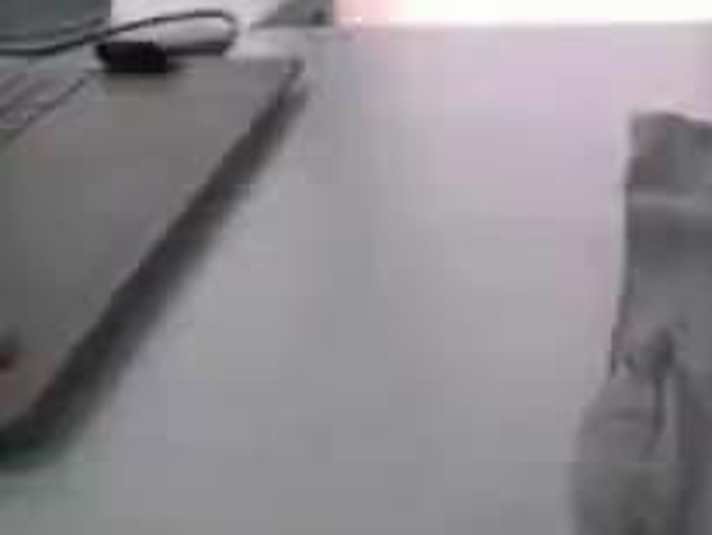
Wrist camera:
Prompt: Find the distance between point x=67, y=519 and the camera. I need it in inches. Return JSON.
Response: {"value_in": 11.0}

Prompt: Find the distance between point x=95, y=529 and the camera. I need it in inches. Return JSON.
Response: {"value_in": 10.8}

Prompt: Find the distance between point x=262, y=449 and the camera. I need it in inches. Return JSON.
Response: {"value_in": 11.6}

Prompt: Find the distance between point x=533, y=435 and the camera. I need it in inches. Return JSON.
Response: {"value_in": 11.2}

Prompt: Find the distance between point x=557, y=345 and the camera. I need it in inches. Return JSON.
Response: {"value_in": 12.8}

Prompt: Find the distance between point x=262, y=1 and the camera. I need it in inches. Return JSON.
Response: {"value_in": 32.5}

